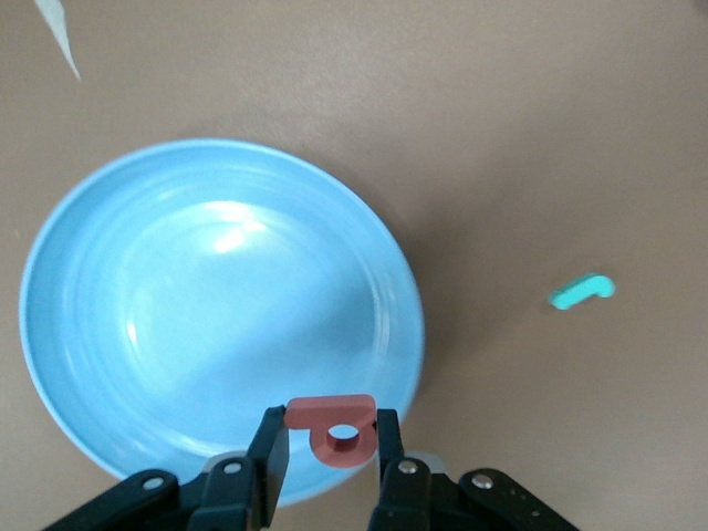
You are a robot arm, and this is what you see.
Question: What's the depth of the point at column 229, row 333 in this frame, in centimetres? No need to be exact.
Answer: 23 centimetres or so.

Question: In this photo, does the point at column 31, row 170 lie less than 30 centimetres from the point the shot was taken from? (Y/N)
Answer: Y

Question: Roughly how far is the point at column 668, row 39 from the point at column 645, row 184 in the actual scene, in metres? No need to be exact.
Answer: Straight line: 0.07 metres.

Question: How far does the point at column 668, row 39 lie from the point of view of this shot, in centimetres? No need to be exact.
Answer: That's 22 centimetres.

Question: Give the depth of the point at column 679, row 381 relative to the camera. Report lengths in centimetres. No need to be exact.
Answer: 26 centimetres or so.

